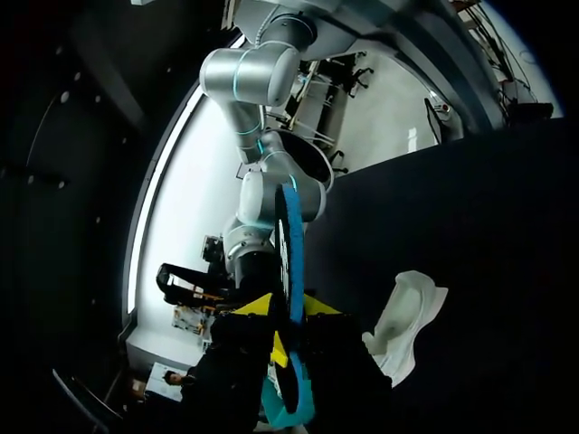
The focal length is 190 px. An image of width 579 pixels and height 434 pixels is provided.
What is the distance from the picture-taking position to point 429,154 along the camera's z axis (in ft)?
1.22

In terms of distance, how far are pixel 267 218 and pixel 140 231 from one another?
113.12 inches

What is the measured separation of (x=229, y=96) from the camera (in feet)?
1.00

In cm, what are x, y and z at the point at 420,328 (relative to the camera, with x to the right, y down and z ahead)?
(25.6, 20.8, 26.1)

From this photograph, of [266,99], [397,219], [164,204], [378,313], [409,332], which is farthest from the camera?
[164,204]

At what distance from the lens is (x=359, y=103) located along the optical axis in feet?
7.61

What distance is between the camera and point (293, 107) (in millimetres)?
2746

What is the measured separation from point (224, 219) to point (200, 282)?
45.70 inches

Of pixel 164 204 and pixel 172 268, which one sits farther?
pixel 164 204

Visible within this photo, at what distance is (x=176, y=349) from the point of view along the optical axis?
2.46 meters

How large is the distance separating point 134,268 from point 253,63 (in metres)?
3.19

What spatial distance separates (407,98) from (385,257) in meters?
1.91

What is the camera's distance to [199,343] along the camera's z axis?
111.05 inches

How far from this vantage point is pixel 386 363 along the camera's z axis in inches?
9.12

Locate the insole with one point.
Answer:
(289,245)

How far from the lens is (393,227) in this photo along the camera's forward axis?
0.45 metres

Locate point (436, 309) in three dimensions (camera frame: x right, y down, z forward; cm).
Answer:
(27.9, 16.6, 25.0)

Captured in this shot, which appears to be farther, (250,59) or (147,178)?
(147,178)
